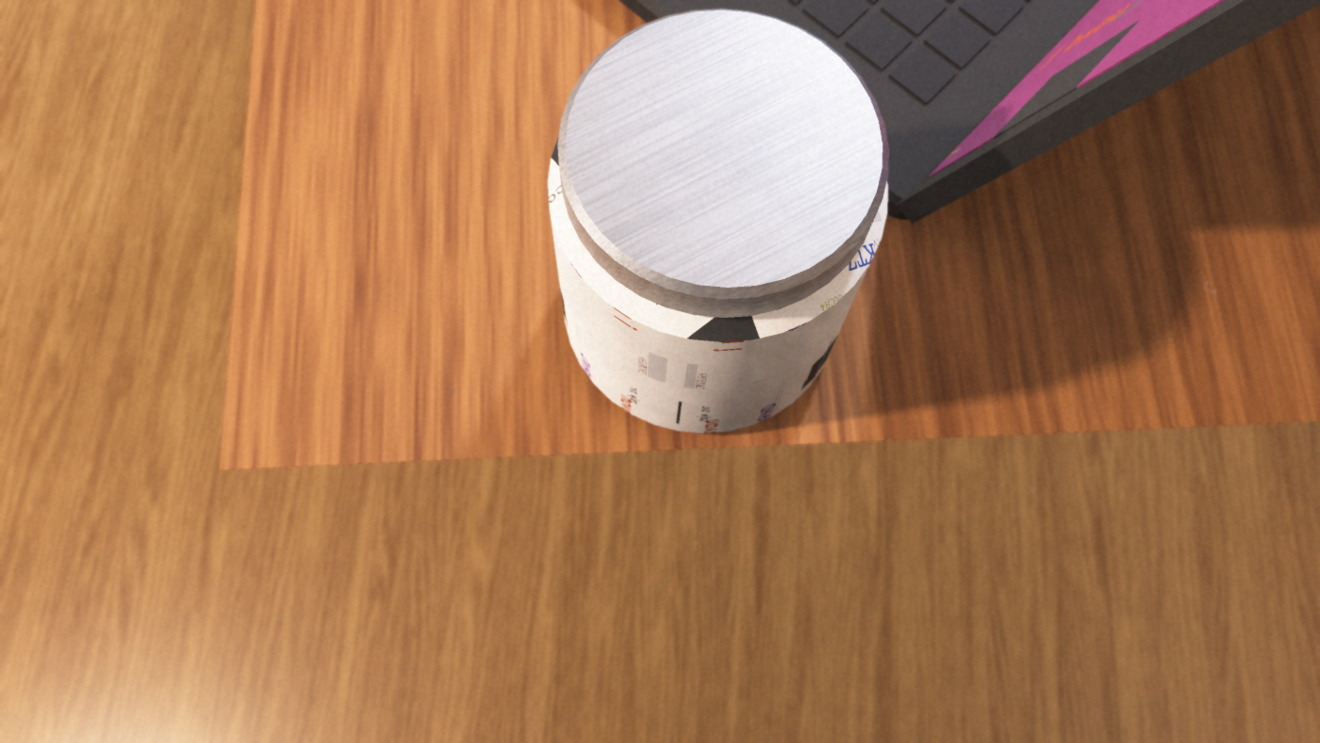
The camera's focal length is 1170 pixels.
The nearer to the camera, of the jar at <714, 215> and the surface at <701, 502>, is the jar at <714, 215>.
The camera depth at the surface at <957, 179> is 34.1 cm.
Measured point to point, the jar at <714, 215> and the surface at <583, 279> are 3.8 cm apart.
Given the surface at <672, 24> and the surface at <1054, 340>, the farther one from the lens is the surface at <1054, 340>.
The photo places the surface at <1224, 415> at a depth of 36.4 cm.
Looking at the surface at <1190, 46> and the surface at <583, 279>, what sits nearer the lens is the surface at <1190, 46>.
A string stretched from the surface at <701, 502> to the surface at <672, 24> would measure 99.3 cm.
